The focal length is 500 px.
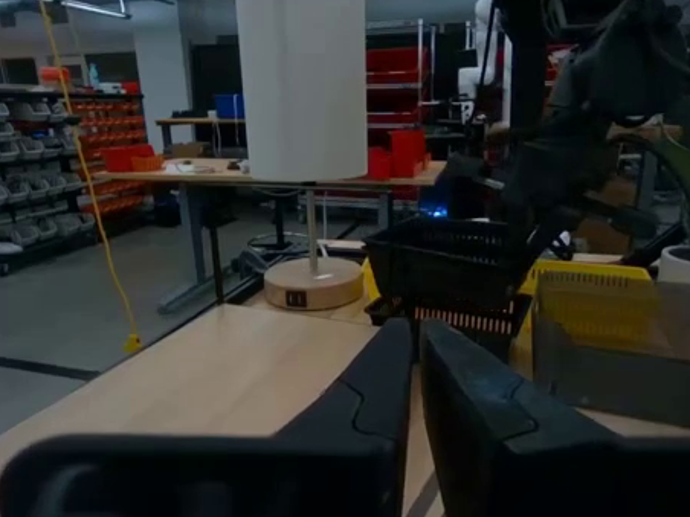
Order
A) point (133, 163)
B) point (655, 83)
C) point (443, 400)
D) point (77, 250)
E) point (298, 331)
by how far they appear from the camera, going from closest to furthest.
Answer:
point (443, 400)
point (655, 83)
point (298, 331)
point (133, 163)
point (77, 250)

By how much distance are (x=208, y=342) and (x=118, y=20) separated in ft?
16.138

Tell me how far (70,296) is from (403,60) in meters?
2.899

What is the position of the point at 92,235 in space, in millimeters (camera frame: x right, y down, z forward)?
(-1900, -172, 3850)

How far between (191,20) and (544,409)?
16.643ft

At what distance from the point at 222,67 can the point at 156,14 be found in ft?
2.323

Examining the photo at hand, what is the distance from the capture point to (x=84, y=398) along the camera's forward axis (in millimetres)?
403

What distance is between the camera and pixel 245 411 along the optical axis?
0.379m

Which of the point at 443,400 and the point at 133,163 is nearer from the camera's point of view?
the point at 443,400

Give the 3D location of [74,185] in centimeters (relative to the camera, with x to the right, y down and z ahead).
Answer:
(-193.4, -52.5, 365.9)

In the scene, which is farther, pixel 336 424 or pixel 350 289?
pixel 350 289

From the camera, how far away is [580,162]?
38.3 centimetres

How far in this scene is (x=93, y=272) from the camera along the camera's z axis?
3270 mm

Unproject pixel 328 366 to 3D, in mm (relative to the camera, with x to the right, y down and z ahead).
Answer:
(-13, 96, 441)

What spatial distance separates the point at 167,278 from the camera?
10.130ft

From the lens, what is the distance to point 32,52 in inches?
171.10

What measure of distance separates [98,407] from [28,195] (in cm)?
355.9

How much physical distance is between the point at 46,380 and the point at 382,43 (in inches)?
133.92

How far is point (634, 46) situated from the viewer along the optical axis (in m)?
0.331

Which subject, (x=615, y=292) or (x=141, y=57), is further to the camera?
(x=141, y=57)

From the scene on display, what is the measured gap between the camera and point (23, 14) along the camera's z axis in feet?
14.030

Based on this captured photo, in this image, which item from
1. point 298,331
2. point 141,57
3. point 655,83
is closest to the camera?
point 655,83

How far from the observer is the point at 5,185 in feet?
10.771
